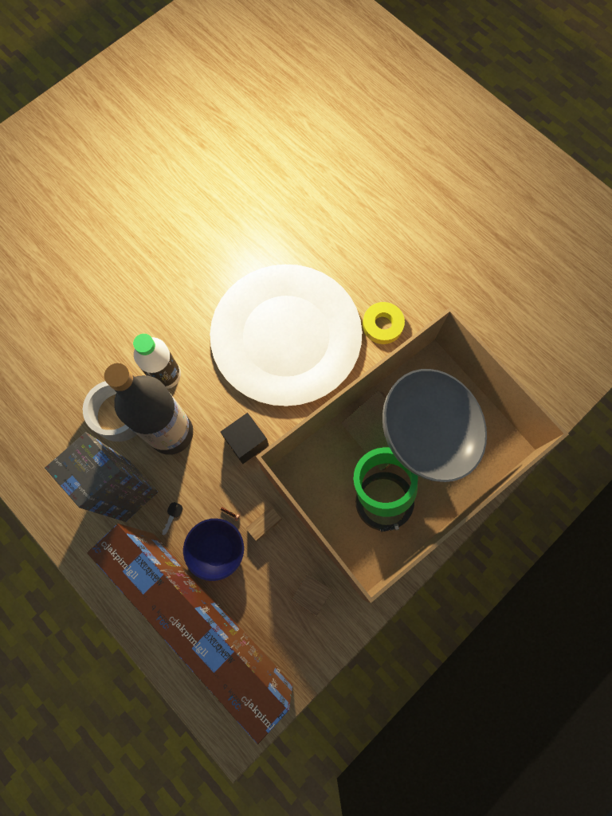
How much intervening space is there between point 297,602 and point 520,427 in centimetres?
45.6

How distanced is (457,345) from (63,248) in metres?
0.726

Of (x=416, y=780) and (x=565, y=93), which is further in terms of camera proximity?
(x=565, y=93)

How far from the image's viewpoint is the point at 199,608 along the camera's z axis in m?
0.786

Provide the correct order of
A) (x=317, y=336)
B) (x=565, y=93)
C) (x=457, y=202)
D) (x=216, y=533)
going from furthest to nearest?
(x=565, y=93)
(x=457, y=202)
(x=317, y=336)
(x=216, y=533)

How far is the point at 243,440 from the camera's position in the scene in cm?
96.2

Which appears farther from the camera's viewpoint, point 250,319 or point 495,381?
point 250,319

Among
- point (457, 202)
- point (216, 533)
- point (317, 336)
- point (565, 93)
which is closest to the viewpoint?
point (216, 533)

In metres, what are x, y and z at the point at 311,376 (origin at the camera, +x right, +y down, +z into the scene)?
(0.009, -0.054, 1.038)

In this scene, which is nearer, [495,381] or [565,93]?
[495,381]

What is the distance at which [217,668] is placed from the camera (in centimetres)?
74.5

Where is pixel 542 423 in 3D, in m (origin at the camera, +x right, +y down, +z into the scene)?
(0.361, 0.024, 0.931)

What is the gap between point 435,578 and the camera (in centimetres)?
168.5

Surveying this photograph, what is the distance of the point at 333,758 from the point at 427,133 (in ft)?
4.893

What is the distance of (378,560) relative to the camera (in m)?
0.962

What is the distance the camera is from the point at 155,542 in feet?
3.036

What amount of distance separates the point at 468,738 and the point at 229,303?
900mm

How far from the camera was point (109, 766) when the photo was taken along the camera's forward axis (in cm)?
156.3

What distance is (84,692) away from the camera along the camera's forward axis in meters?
1.610

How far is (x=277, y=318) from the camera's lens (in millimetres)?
1071

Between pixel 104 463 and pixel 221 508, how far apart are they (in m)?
0.240

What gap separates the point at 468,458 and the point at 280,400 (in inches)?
12.59

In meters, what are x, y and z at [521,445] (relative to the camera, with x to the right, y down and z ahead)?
(0.357, 0.061, 1.011)
